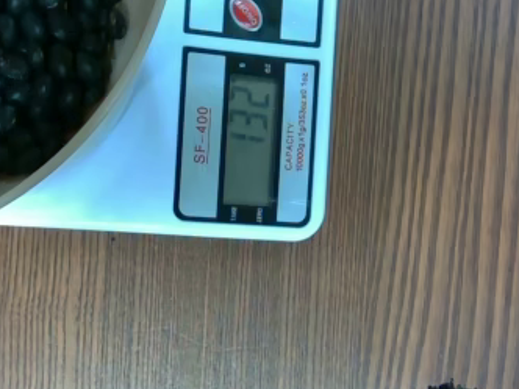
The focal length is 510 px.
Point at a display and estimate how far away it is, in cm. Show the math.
Position in the image: (247, 191)
Edges: (247, 204), (253, 76)
Size in pixels = sqrt((253 - 247)**2 + (204 - 76)**2) = 128 px
Physical size ~ 5.1 cm
Depth = focal length * physical size / size in pixels = 510 * 5.1 / 128 = 20.3 cm
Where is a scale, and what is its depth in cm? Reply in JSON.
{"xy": [205, 167], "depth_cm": 20.0}
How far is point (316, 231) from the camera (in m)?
0.222
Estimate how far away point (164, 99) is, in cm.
19.7
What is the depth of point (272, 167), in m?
0.204
